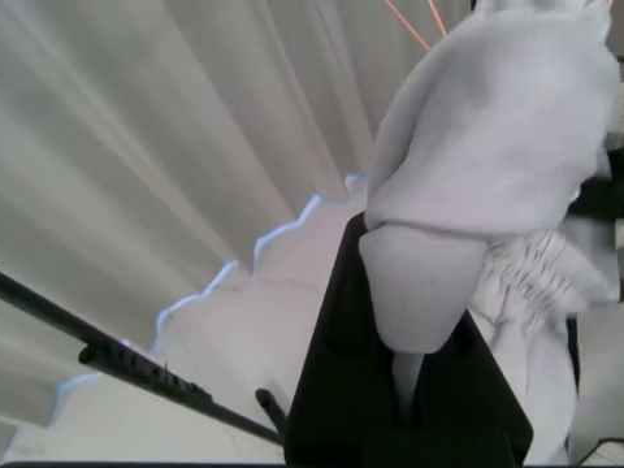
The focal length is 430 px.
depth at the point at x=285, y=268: 144.4cm
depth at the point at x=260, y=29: 107.3cm
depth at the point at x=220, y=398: 124.4cm
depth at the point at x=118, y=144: 106.7cm
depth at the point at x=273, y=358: 126.4cm
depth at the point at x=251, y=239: 148.2cm
